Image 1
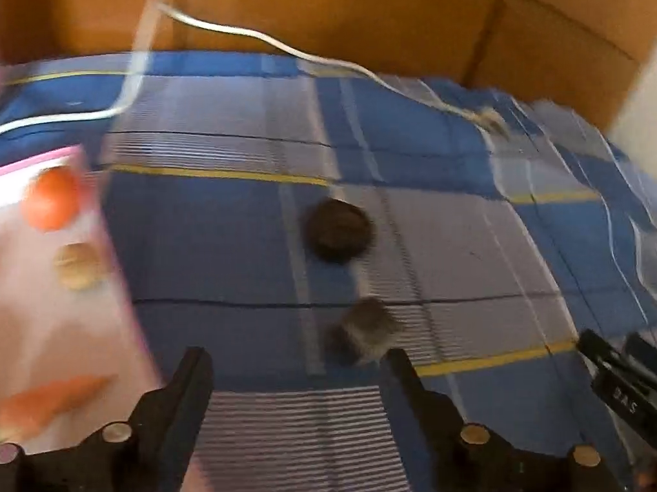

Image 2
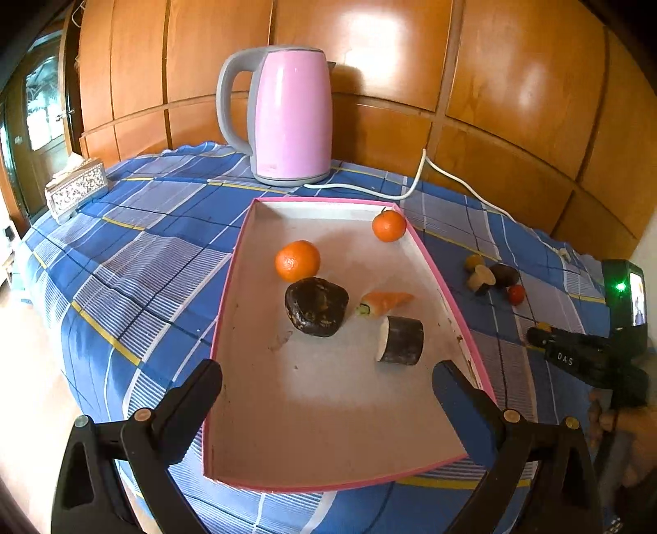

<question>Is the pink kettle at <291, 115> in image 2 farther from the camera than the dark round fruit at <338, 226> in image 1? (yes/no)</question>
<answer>Yes.</answer>
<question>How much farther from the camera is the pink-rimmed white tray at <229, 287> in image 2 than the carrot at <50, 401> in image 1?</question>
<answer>5.4 cm.</answer>
